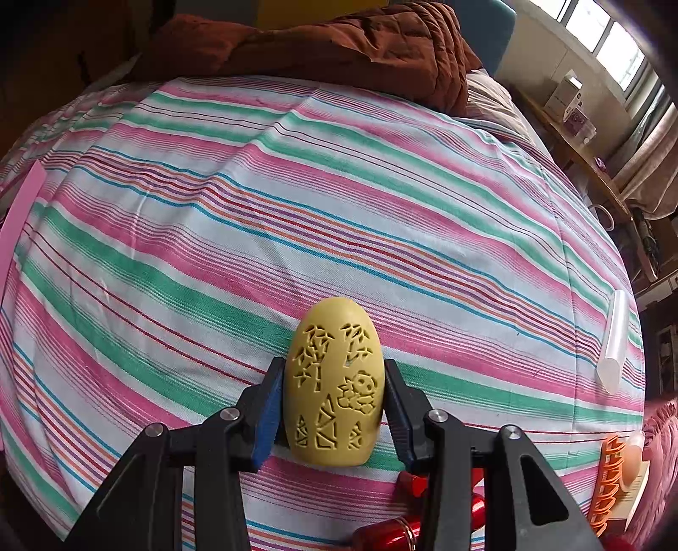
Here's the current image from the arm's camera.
From the viewpoint of this photo, the spot at (510,255) is 7 in away.
The spot at (528,204) sits 9 in from the camera.
Taking depth into account, the spot at (443,291) and the spot at (409,204) are 3 in apart.
Relative to the camera, the spot at (409,204) sits at a depth of 7 in.
From the viewpoint of this photo, the spot at (263,78) is 9 in away.
The camera is separated from the spot at (236,429) by 3 in.
